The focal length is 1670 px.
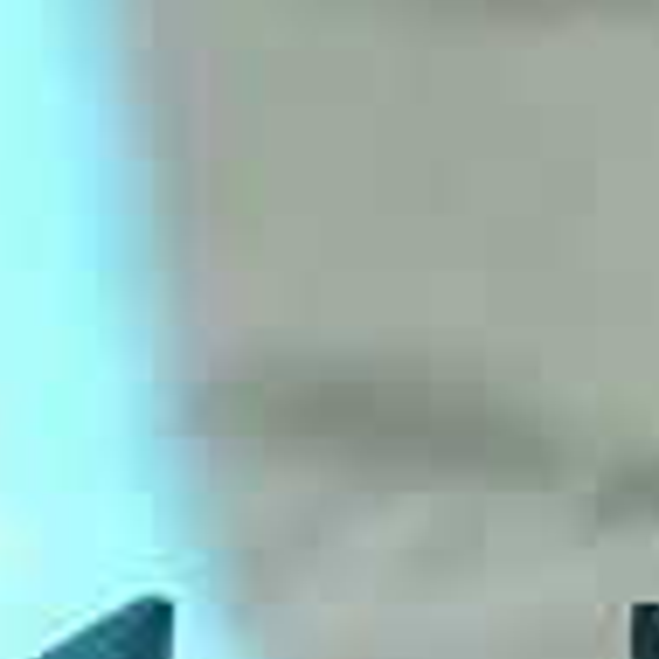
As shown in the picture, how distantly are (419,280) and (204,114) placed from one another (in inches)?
1.84

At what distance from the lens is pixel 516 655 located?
0.317 m

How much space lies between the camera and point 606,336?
274 millimetres

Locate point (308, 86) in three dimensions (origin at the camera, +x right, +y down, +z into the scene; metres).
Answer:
(-0.003, -0.033, 0.229)

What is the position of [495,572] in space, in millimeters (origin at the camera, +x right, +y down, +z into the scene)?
(30, 44, 300)

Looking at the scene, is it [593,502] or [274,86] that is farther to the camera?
[593,502]

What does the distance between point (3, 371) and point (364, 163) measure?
5.9 cm

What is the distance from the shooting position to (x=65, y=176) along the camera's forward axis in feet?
0.738

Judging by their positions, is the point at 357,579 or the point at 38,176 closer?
the point at 38,176

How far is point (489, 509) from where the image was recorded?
289 mm

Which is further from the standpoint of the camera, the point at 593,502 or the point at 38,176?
the point at 593,502

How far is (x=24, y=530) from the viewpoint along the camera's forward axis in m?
0.258

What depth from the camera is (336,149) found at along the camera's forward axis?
0.237 m

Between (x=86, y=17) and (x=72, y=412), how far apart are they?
0.063 meters

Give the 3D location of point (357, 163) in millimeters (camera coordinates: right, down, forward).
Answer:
(4, -24, 239)

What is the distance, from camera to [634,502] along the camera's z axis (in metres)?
0.300

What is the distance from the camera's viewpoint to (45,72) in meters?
0.216

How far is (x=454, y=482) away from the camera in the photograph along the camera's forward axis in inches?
11.12

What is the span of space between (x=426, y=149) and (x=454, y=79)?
0.011 meters

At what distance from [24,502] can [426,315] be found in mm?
68
